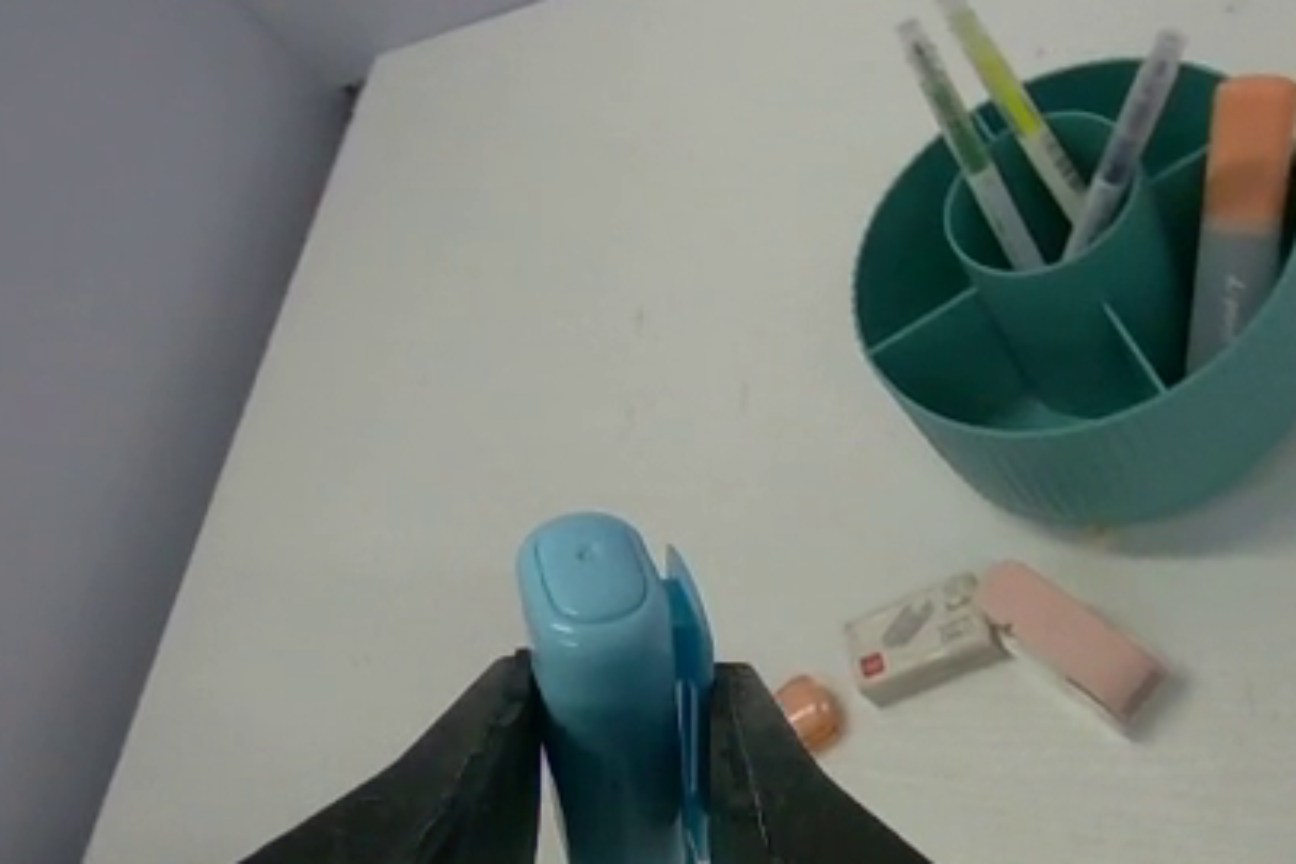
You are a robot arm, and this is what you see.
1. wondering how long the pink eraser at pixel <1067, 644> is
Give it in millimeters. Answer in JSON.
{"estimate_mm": 68}
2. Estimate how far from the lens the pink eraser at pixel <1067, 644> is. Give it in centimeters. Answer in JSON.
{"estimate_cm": 41.6}
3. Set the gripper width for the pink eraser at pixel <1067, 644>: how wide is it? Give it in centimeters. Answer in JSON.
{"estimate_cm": 2.7}
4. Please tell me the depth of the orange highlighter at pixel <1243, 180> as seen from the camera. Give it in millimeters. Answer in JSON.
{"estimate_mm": 381}
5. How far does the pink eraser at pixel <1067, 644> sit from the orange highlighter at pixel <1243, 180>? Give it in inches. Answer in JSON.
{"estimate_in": 6.1}
